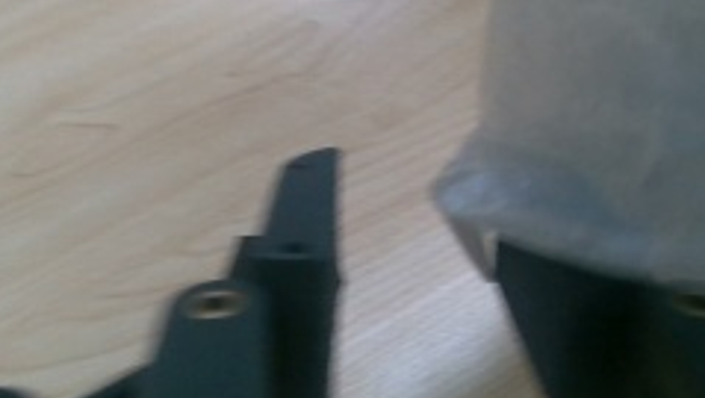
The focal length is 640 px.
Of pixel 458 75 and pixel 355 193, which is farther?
pixel 458 75

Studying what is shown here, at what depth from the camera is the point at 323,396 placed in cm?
8.6

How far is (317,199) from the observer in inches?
3.68

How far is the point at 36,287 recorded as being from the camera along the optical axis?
167 millimetres

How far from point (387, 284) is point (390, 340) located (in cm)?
1.5

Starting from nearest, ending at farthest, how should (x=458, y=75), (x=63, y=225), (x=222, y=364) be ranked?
1. (x=222, y=364)
2. (x=63, y=225)
3. (x=458, y=75)

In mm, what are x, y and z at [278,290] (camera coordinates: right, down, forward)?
(-9, 11, 81)

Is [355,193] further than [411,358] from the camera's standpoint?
Yes

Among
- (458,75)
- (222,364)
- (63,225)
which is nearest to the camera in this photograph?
(222,364)

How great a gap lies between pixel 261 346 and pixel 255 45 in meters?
0.158

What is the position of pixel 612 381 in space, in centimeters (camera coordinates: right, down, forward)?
(3.2, 2.3, 8.1)

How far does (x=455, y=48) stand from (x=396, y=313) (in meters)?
0.093

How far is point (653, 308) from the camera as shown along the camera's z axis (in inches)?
2.81

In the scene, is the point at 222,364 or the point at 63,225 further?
the point at 63,225

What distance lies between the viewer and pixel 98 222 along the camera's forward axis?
177 millimetres

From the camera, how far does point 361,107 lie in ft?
0.641

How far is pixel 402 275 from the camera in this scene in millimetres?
167

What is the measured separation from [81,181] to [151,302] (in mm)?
45

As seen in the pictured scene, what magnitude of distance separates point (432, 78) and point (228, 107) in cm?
6.4

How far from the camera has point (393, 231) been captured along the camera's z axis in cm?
17.4

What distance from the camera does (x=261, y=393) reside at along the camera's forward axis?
0.202ft

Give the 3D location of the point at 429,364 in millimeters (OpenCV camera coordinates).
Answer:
(18, 39, 156)

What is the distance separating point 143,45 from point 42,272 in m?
0.082
